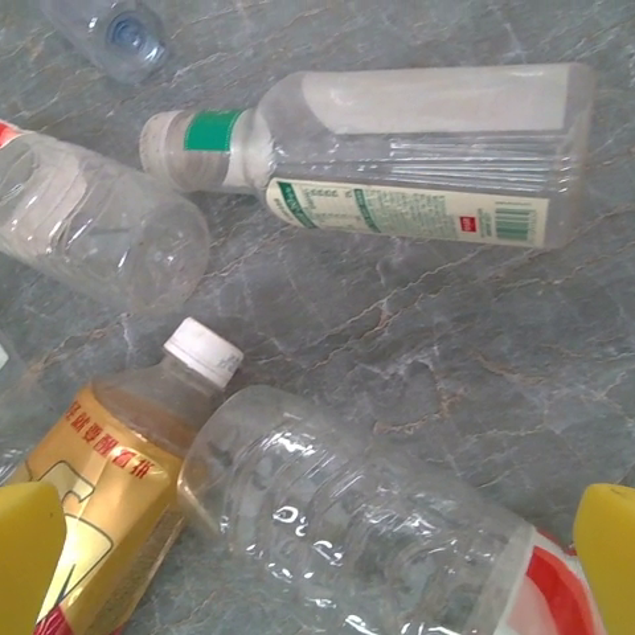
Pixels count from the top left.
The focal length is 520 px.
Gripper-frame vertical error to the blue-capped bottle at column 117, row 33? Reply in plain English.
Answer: The up/down move of the end effector in its own frame that lines it up with the blue-capped bottle at column 117, row 33 is 8.9 centimeters up.
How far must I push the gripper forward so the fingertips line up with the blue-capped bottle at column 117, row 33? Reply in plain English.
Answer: In the gripper's forward direction, the gap from the tips to the blue-capped bottle at column 117, row 33 measures 28.6 centimeters.
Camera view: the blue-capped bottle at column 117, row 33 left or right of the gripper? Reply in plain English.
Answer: Relative to the end effector, the blue-capped bottle at column 117, row 33 falls on the left.
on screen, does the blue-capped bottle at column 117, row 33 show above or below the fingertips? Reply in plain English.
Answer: The blue-capped bottle at column 117, row 33 appears above the fingertips in the shot.
